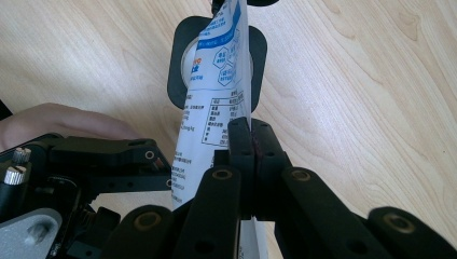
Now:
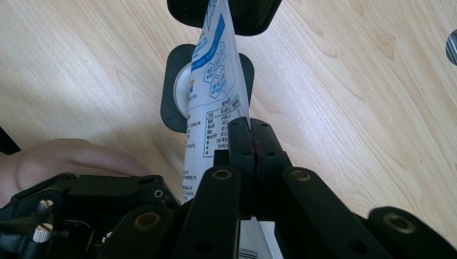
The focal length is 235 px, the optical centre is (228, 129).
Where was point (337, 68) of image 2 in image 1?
[355, 50]
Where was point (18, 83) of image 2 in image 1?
[24, 63]
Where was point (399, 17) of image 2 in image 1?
out of view
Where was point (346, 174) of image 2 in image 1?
[362, 163]
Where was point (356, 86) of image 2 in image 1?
[374, 70]
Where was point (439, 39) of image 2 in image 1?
out of view
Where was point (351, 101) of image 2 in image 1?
[369, 86]
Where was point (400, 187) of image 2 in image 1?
[420, 178]
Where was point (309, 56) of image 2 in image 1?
[325, 37]
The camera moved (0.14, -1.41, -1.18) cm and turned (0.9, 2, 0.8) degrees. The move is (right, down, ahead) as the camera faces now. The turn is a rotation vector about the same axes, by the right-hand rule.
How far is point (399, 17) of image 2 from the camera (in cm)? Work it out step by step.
Same point in image 1: out of view, so can't triangulate
Depth: about 29.1 cm
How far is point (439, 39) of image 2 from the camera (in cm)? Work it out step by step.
Same point in image 1: out of view, so can't triangulate
Depth: about 29.9 cm
